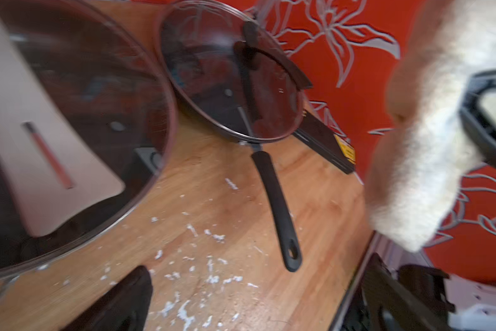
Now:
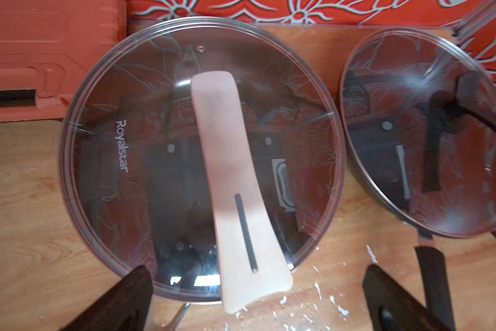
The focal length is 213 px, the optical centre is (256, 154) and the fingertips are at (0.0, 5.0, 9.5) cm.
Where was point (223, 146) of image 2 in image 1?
out of view
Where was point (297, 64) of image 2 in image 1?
[101, 21]
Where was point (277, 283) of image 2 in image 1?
[102, 192]
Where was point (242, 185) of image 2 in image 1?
[34, 113]
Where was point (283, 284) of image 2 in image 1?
[111, 190]
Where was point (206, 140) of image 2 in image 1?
out of view
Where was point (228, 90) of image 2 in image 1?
out of view
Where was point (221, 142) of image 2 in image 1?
out of view
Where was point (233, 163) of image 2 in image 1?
[9, 91]
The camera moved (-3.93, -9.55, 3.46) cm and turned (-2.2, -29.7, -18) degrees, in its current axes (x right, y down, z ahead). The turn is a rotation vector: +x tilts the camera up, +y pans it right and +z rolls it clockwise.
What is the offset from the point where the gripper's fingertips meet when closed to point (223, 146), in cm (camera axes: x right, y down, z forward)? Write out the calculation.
Match in image 1: out of view, so can't triangulate
Depth by eye ≈ 17.8 cm
Right of the camera = (x − centre x) × depth / focal length = (223 − 256) × 17.8 / 213 = -2.8 cm
Down from the camera = (y − centre y) × depth / focal length = (146 − 154) × 17.8 / 213 = -0.7 cm
Offset = (right, down, depth) − fingertips = (-2.8, -0.7, 17.8) − (0.0, 5.0, 9.5) = (-2.8, -5.7, 8.3) cm
Would the fingertips close on that exact spot? no
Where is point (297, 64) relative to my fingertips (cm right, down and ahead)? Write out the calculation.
Match in image 1: (101, 21)
Lens distortion: small
Without the rotation = (101, 21) rotated by (2.2, 29.7, 18) degrees = (270, 10)
Shift in y = 10 − 64 = -54 px
Pixels from centre = 10 − 154 = -144 px
Depth = (focal length × move down − pixels from centre × move ahead) / shift = (213 × (-9.55) − (-144) × 3.46) / (-54) = (-2034.15 − (-498.24)) / (-54) = -1535.91 / (-54) = 28.4 cm
Right of the camera ≈ 5.5 cm
Down from the camera ≈ -11.2 cm
Offset = (right, down, depth) − fingertips = (5.5, -11.2, 28.4) − (0.0, 5.0, 9.5) = (5.5, -16.2, 18.9) cm
Would the fingertips close on that exact spot? no
